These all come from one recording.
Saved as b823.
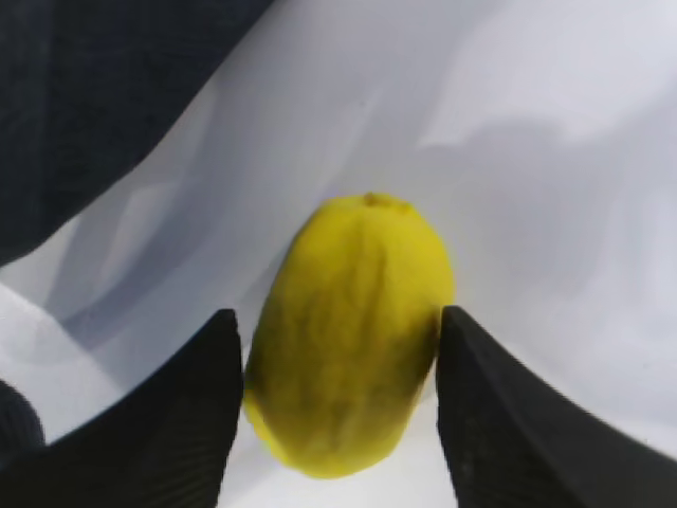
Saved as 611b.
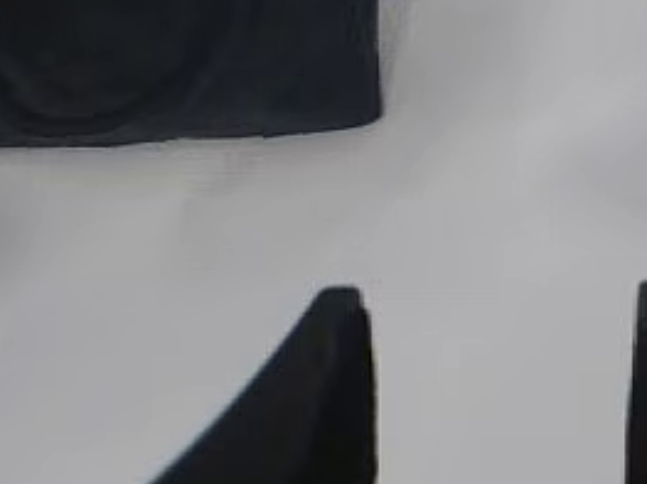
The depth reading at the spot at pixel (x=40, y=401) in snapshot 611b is 62.2cm.
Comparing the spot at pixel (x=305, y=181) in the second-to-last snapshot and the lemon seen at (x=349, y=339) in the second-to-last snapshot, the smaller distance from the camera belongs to the lemon seen at (x=349, y=339) in the second-to-last snapshot.
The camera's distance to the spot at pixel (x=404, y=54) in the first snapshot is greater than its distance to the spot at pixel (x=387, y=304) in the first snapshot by 5.0cm.
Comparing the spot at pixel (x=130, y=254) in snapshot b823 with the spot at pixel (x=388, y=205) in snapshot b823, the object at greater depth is the spot at pixel (x=130, y=254) in snapshot b823.
